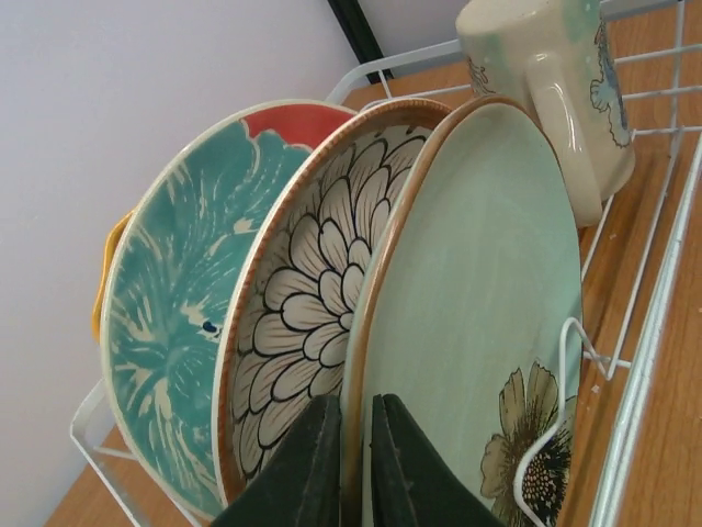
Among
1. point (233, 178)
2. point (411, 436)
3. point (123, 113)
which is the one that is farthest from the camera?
point (123, 113)

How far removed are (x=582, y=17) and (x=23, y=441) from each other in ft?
1.871

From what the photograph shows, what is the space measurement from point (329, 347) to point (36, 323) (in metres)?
0.396

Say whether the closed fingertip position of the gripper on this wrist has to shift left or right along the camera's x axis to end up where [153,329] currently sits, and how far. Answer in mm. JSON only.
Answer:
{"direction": "left", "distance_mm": 80}

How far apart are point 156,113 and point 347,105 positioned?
0.305 metres

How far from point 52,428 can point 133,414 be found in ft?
1.197

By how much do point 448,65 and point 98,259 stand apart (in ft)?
1.667

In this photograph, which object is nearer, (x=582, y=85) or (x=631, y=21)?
(x=582, y=85)

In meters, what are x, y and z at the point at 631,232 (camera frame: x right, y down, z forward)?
(0.196, -0.023, 0.294)

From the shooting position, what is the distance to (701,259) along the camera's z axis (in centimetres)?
26.2

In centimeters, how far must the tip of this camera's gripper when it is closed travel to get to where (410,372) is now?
3.4

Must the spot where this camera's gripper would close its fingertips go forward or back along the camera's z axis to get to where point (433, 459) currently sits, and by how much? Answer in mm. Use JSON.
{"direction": "back", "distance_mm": 31}

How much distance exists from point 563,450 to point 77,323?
0.451m

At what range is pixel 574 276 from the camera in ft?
0.697

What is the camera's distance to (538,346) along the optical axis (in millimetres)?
194

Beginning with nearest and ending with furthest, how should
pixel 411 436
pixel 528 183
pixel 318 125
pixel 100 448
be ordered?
pixel 411 436
pixel 528 183
pixel 318 125
pixel 100 448

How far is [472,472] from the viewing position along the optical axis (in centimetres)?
15.9

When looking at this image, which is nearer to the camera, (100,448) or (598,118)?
(598,118)

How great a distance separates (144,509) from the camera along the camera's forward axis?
36.2 centimetres

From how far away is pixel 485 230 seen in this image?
0.511 ft

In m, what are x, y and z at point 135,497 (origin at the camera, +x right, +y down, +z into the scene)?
(-0.188, 0.206, 0.376)

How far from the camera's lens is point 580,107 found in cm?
24.4

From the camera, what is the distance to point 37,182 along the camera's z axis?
15.94 inches

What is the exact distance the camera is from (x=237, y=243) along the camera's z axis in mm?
201

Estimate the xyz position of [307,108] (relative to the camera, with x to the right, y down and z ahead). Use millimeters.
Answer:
(-19, -76, 208)

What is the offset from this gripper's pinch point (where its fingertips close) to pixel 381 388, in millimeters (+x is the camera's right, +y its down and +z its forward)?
(7, -3, 17)
